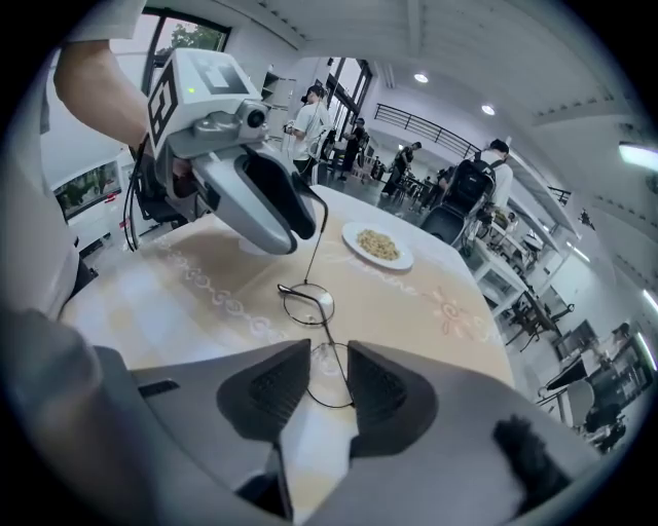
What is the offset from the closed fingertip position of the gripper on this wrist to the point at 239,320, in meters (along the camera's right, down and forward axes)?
(-0.078, -0.002, 0.018)

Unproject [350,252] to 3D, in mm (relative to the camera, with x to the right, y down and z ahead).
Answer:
(31, -20, 263)

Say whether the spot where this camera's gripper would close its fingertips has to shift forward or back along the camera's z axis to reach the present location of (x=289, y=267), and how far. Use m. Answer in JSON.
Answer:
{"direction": "forward", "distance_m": 0.088}

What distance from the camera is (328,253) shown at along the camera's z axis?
9.57 inches

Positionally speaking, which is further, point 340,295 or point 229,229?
point 229,229

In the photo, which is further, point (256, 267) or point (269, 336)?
point (256, 267)

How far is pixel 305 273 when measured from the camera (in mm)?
196

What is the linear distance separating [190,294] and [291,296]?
0.350 feet

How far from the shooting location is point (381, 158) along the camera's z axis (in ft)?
14.934

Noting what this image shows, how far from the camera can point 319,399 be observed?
0.316ft

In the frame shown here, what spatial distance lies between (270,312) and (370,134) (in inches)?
263.25

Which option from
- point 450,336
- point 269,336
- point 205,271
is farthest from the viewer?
point 450,336

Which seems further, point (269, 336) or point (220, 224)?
point (220, 224)

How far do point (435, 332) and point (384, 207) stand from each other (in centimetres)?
321.7

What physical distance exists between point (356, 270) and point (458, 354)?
188mm

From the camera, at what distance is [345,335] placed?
146 millimetres

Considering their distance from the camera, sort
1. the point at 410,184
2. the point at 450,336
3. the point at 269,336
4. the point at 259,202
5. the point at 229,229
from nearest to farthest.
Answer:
the point at 259,202 → the point at 269,336 → the point at 450,336 → the point at 229,229 → the point at 410,184

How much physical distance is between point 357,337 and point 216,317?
13.6cm

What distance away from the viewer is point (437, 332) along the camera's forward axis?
17.7cm

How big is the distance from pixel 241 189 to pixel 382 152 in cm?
610.9

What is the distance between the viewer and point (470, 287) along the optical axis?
1.013 ft

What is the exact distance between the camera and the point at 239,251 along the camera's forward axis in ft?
0.617

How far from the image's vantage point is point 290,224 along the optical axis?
6.09 inches

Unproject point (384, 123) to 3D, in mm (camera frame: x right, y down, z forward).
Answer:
(1862, -5051, 4260)

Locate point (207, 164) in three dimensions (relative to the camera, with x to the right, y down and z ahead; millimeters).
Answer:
(-91, -72, 82)

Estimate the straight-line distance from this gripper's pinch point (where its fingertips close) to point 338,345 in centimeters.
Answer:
4.0

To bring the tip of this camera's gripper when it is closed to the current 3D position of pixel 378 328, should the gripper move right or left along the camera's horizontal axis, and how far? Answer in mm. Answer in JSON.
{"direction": "right", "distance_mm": 59}
